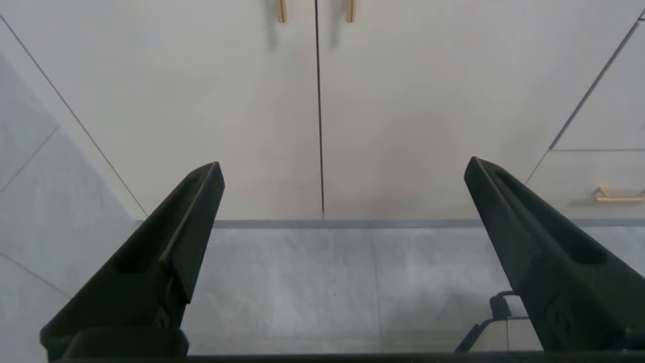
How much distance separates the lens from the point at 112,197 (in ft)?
2.065

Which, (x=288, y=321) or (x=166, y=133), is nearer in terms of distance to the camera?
(x=166, y=133)

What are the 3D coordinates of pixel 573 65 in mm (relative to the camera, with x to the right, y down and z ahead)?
(353, -166, 447)

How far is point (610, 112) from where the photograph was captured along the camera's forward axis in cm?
51.0

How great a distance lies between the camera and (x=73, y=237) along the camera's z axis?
21.23 inches

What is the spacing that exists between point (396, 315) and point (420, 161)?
32.8 centimetres

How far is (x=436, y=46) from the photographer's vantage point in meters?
0.424

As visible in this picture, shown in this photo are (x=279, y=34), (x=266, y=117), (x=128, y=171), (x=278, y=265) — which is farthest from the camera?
(x=278, y=265)

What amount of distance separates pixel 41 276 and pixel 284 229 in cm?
46.4

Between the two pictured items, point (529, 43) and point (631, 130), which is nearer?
point (529, 43)

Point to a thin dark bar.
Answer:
(323, 358)

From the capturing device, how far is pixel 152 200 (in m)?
0.652

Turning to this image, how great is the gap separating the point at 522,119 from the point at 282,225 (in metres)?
0.547

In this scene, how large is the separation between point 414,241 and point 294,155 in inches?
15.84

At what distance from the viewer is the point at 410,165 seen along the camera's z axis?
59.4 centimetres

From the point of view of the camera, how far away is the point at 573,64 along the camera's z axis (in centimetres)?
44.7

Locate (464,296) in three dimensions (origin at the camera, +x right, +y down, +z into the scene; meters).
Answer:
(0.314, 0.242, 0.705)

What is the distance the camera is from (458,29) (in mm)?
407
